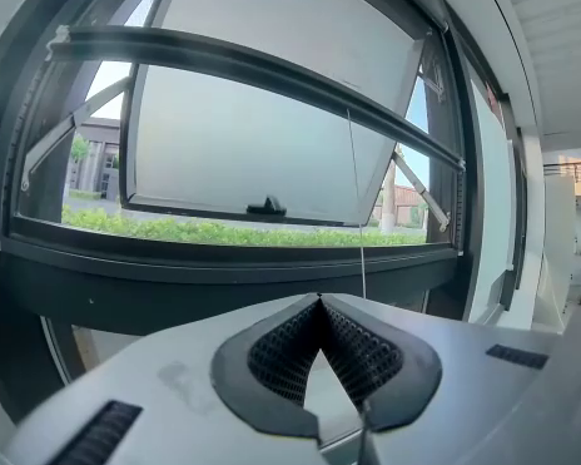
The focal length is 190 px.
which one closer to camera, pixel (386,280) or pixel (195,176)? Closer: pixel (386,280)
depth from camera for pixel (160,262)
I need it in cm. About 16.4 cm from the camera.
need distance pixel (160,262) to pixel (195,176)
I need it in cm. That's roughly 36.3 cm.
